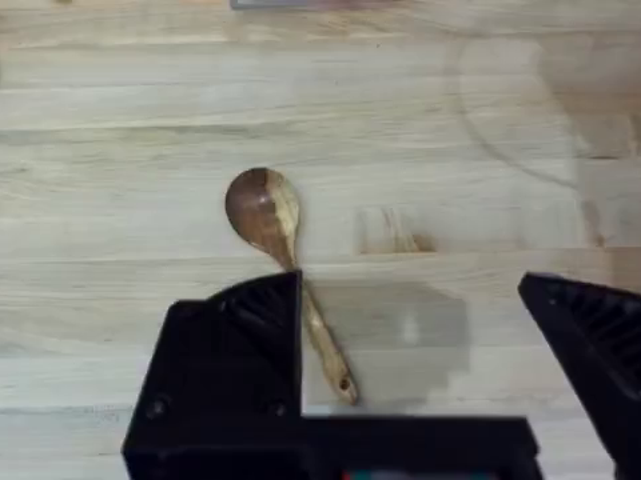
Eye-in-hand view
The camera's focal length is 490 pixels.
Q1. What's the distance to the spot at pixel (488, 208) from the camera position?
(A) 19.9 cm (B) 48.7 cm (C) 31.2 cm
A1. (B)

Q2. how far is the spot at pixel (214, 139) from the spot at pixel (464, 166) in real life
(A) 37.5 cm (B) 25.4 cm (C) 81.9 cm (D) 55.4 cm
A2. (B)

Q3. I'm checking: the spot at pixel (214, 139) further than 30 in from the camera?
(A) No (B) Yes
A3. (A)

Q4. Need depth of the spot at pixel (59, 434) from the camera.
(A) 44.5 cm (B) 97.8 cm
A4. (A)

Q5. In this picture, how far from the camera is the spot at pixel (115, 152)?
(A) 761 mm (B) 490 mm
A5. (B)

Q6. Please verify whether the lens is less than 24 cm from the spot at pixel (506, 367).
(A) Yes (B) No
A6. (B)

